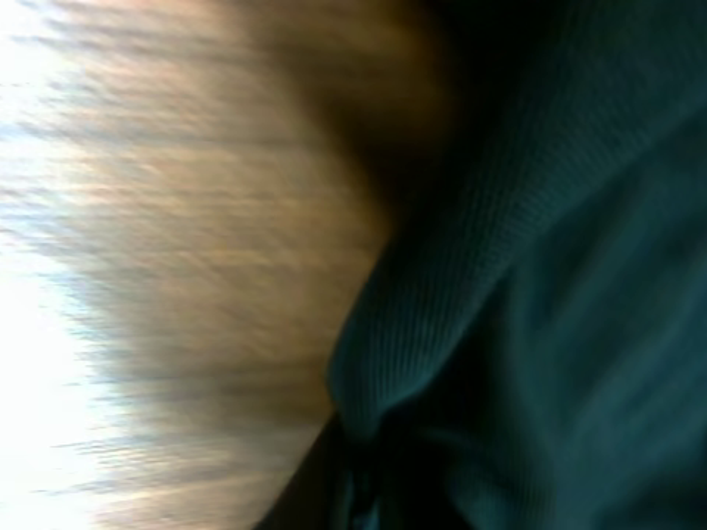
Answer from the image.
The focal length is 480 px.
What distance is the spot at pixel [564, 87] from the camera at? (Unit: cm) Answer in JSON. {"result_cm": 7.1}
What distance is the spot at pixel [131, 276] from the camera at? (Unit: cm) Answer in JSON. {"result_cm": 7.4}
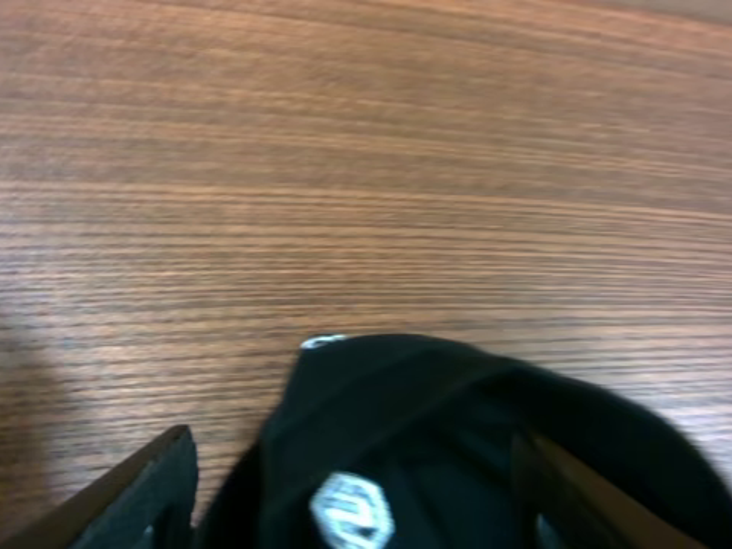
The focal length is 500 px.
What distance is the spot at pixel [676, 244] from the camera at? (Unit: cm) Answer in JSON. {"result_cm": 17.7}
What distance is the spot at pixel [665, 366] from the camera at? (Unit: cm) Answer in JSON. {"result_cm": 16.0}
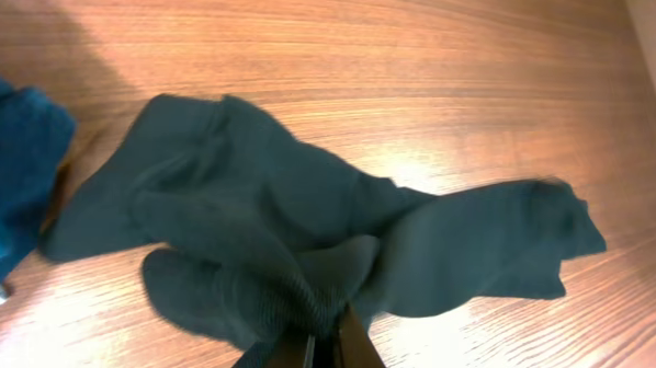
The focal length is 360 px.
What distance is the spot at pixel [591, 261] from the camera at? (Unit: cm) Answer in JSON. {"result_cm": 51.9}
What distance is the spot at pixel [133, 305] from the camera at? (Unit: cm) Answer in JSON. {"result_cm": 26.7}
